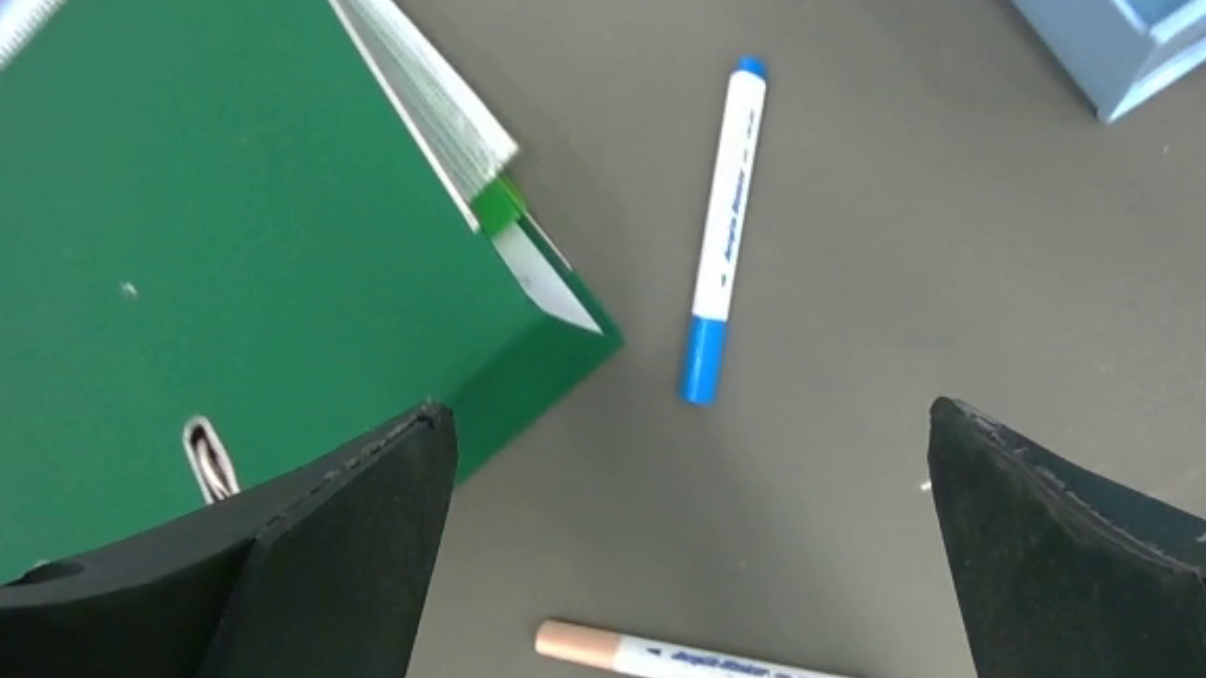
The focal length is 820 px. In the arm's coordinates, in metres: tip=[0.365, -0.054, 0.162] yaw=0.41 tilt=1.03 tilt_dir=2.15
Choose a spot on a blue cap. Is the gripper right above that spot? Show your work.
Blue cap: pixel (705, 330)
Going straight down, the gripper lands at: (804, 425)
Error right in the picture ≈ -0.032 m
Error up in the picture ≈ 0.032 m
Picture right, in the arm's axes = (cos(yaw), sin(yaw)) = (cos(0.41), sin(0.41)) = (0.917, 0.399)
Picture up, in the arm's axes = (-sin(yaw), cos(yaw)) = (-0.399, 0.917)
Move = error right × picture right + error up × picture up = -0.032 × (0.917, 0.399) + 0.032 × (-0.399, 0.917) = (-0.042, 0.017) m
Target = tip + move = (0.365, -0.054) + (-0.042, 0.017) = (0.323, -0.037) m
Length of the move = √((-0.042)² + 0.017²) = 0.045 m
Lined up (within 0.02 m)? 0.045 ≥ 0.02, so no
